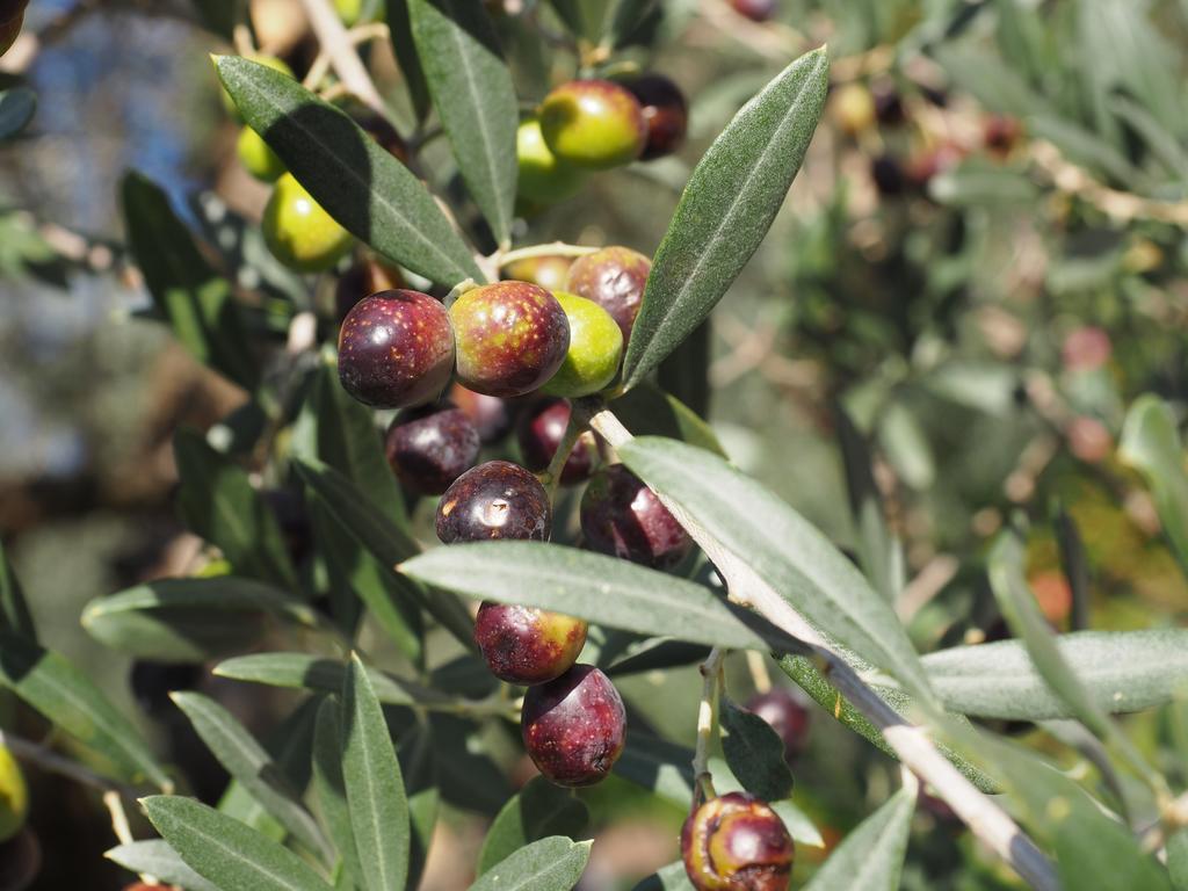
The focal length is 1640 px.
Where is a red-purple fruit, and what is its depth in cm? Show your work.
Pixel: (574, 726)
Edges: (566, 786), (581, 665)
Apparent span = √((581 - 566)² + (786 - 665)²) = 122 px
Physical span ≈ 1.8 cm
Distance = focal length · physical span / apparent span = 1640 · 1.8 / 122 = 24.2 cm
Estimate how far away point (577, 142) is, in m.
0.293
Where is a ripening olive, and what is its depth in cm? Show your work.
Pixel: (593, 124)
Edges: (541, 110), (646, 138)
Apparent span = √((646 - 541)² + (138 - 110)²) = 109 px
Physical span ≈ 2.0 cm
Distance = focal length · physical span / apparent span = 1640 · 2.0 / 109 = 30.1 cm
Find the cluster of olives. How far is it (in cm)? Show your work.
Pixel: (509, 494)
Edges: (477, 290), (591, 780)
Apparent span = √((591 - 477)² + (780 - 290)²) = 503 px
Physical span ≈ 7.4 cm
Distance = focal length · physical span / apparent span = 1640 · 7.4 / 503 = 24.1 cm
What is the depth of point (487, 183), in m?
0.284
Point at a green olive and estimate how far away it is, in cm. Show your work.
Pixel: (586, 348)
Edges: (581, 395), (592, 301)
Apparent span = √((592 - 581)² + (395 - 301)²) = 95 px
Physical span ≈ 1.4 cm
Distance = focal length · physical span / apparent span = 1640 · 1.4 / 95 = 24.2 cm
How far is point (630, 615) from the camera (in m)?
0.210
